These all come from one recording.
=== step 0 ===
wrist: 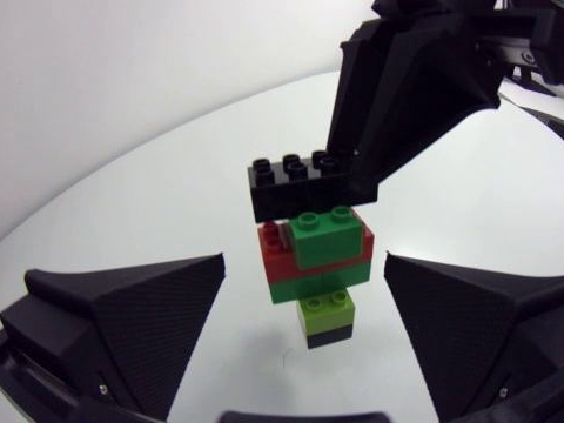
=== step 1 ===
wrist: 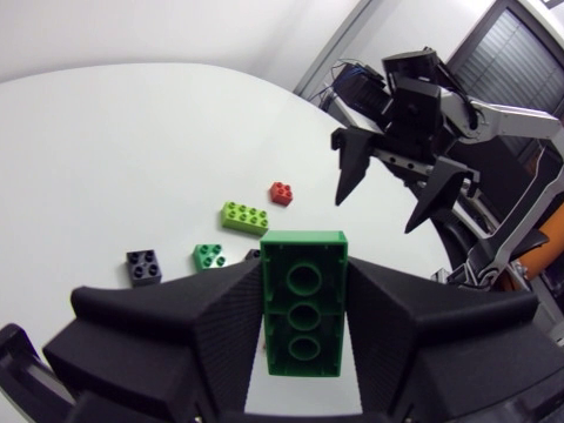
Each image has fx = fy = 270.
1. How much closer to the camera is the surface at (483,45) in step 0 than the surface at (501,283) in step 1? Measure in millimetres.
1291 millimetres
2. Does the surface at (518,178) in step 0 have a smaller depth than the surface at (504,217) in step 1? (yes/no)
yes
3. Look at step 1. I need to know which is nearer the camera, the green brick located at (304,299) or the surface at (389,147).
the green brick located at (304,299)
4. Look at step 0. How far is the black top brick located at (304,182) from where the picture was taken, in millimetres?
120 millimetres
